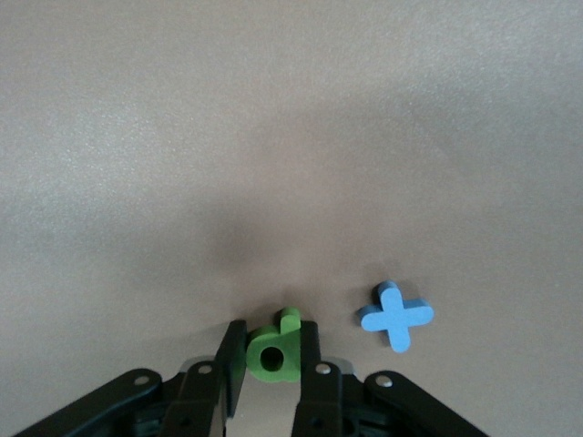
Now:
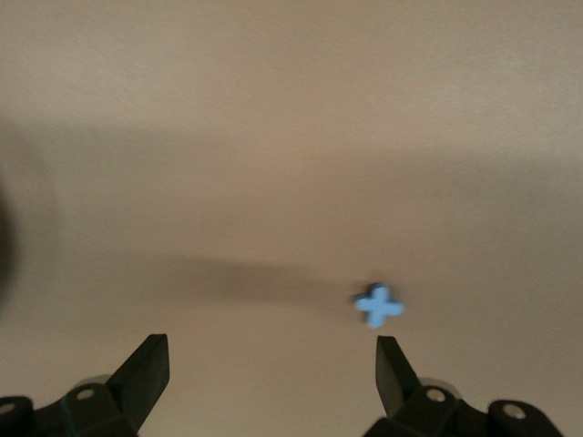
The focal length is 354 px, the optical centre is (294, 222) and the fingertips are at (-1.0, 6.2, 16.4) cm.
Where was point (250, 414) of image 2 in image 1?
out of view
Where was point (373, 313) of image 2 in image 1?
[393, 329]
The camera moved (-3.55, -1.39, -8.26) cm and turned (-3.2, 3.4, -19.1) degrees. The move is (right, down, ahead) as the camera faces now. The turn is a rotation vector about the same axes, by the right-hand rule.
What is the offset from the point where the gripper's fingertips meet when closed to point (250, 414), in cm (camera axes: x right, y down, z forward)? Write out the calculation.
In image 1: out of view, so can't triangulate
Depth ≈ 26.8 cm
Right of the camera ≈ -3.4 cm
Down from the camera ≈ 14.7 cm
From the fingertips = (right, down, depth) − fingertips = (-3.4, 14.7, 26.8) − (-1.0, 6.2, 16.4) = (-2.4, 8.5, 10.4) cm
Between the fingers? no
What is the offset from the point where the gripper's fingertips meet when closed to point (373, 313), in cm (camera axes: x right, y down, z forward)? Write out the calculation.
In image 1: (393, 329)
Lens distortion: small
With the camera's turn undone = (393, 329) rotated by (3.2, -3.4, 19.1) degrees = (334, 329)
Disparity in x = 334 − 373 = -39 px
Pixels from centre = 334 − 294 = 40 px
Depth = (focal length × move right − pixels from centre × move ahead) ÷ disparity = (354 × (-3.55) − 40 × (-8.26)) ÷ (-39) = (-1256.7 − (-330.4)) ÷ (-39) = -926.3 ÷ (-39) = 23.8 cm
Right of the camera = (x − centre x) × depth ÷ focal length = (373 − 294) × 23.8 ÷ 354 = 5.3 cm
Down from the camera = (y − centre y) × depth ÷ focal length = (313 − 222) × 23.8 ÷ 354 = 6.1 cm
From the fingertips = (right, down, depth) − fingertips = (5.3, 6.1, 23.8) − (-1.0, 6.2, 16.4) = (6.3, -0.1, 7.4) cm
Between the fingers? no
